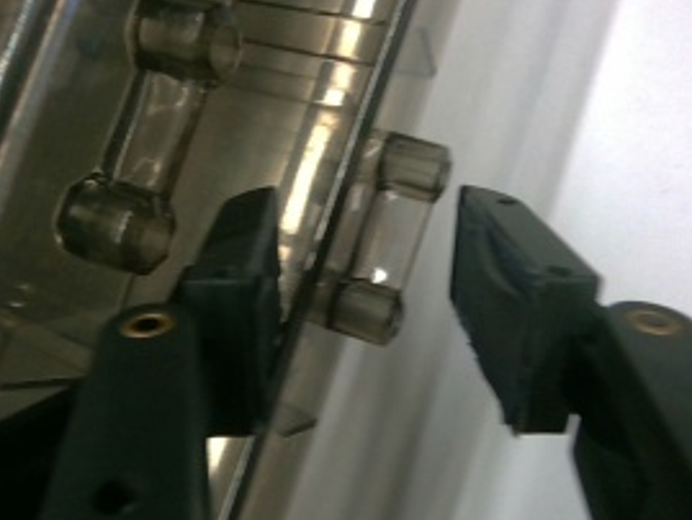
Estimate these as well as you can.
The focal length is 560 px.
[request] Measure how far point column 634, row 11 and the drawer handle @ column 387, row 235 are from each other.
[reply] 9.9 cm
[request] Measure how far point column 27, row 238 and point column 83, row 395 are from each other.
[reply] 2.0 cm
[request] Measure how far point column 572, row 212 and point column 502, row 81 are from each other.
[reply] 3.9 cm
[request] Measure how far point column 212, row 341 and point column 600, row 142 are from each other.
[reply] 11.0 cm
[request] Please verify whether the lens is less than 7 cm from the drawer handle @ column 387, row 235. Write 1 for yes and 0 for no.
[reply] 0
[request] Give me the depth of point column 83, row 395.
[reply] 6.3 cm
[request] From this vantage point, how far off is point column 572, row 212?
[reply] 13.9 cm
